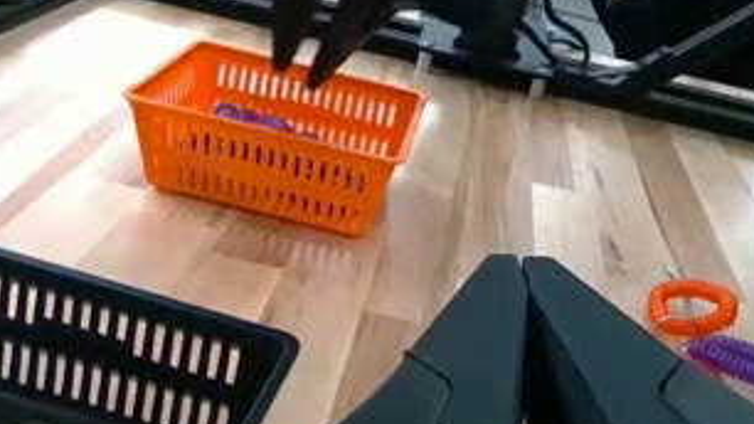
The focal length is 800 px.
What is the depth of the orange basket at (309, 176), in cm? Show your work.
Physical size: about 14.2 cm
Edge pixels: (132, 103), (396, 166)
Size in the image = sqrt((396 - 132)^2 + (166 - 103)^2) = 271 px
Distance = focal length * physical size / size in the image = 800 * 14.2 / 271 = 41.9 cm
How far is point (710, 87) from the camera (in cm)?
82.1
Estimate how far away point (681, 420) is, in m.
0.064
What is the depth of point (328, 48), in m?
0.441
